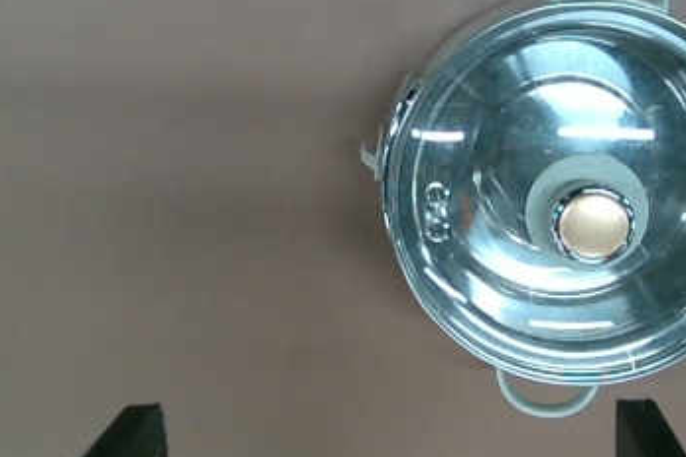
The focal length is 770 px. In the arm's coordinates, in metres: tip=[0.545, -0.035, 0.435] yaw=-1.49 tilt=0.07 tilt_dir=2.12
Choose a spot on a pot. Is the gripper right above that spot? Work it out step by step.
Pot: pixel (576, 164)
Spot straight below the gripper: (456, 147)
Error right in the image ≈ 0.071 m
Error up in the image ≈ 0.002 m
Image right, in the arm's axes = (cos(yaw), sin(yaw)) = (cos(-1.49), sin(-1.49)) = (0.081, -0.997)
Image up, in the arm's axes = (-sin(yaw), cos(yaw)) = (0.997, 0.081)
Move = error right × image right + error up × image up = 0.071 × (0.081, -0.997) + 0.002 × (0.997, 0.081) = (0.008, -0.071) m
Goal = tip + move = (0.545, -0.035) + (0.008, -0.071) = (0.553, -0.106) m
Distance to move = √(0.008² + (-0.071)²) = 0.071 m
Lined up (within 0.02 m)? 0.071 ≥ 0.02, so no
